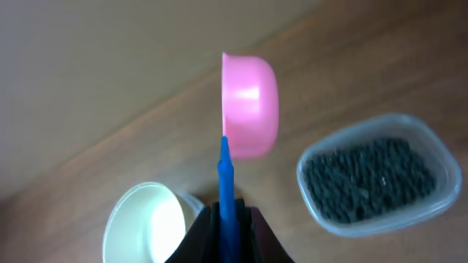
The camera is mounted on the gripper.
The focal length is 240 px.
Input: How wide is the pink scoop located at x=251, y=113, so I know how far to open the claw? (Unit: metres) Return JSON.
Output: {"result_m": 0.034}
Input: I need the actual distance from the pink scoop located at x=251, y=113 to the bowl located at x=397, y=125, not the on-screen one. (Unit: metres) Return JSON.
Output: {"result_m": 0.247}
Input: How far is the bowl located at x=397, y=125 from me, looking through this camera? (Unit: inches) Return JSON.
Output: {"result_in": 11.4}
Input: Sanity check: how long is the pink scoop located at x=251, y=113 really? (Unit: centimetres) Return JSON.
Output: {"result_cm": 6.2}
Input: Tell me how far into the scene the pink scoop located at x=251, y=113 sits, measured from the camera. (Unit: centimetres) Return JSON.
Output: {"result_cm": 13.4}
